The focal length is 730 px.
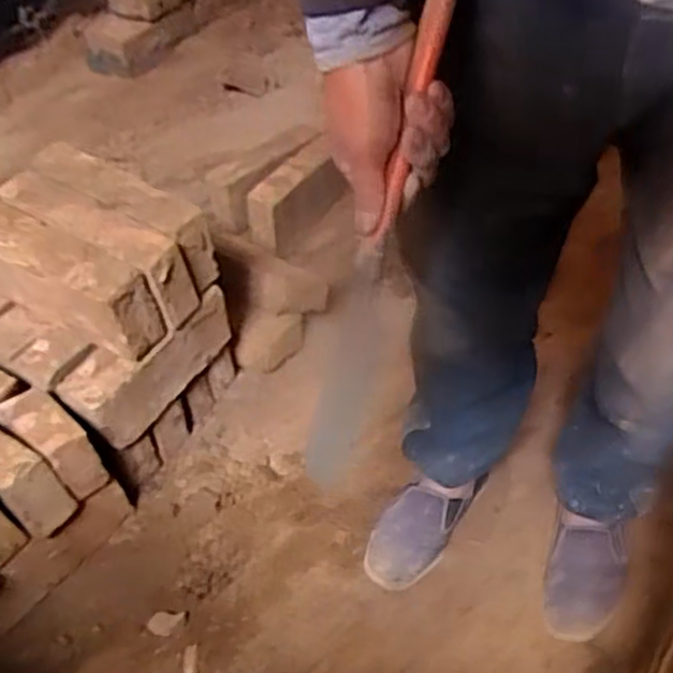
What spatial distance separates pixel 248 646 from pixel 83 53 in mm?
1687

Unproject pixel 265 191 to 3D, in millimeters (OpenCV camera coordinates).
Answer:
(-112, -236, 1416)

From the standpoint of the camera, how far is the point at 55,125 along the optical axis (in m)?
2.025

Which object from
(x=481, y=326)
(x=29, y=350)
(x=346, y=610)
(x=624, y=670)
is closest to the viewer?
(x=481, y=326)

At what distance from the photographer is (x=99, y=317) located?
0.979 metres

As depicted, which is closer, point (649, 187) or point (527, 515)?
point (649, 187)

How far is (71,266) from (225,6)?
1516 mm

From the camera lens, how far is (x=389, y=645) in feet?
2.907

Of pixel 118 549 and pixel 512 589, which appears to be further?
pixel 118 549

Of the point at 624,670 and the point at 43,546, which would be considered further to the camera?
the point at 43,546

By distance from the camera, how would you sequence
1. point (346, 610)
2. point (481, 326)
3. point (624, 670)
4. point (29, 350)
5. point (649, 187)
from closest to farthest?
1. point (649, 187)
2. point (481, 326)
3. point (624, 670)
4. point (346, 610)
5. point (29, 350)

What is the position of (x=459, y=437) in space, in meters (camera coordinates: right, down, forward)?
(0.161, 0.134, 0.922)

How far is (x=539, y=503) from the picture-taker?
41.20 inches

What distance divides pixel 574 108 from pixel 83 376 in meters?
0.678

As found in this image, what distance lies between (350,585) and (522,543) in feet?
0.845

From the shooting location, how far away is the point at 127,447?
1049mm

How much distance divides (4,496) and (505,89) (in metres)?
0.674

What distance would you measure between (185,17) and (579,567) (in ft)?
5.972

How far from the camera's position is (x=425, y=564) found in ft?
3.112

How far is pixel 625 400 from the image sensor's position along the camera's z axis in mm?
607

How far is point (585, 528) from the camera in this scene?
91.3 centimetres

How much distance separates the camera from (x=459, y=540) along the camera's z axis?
3.240 feet

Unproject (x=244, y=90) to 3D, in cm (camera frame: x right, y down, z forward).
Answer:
(-20.6, -57.7, 206.0)
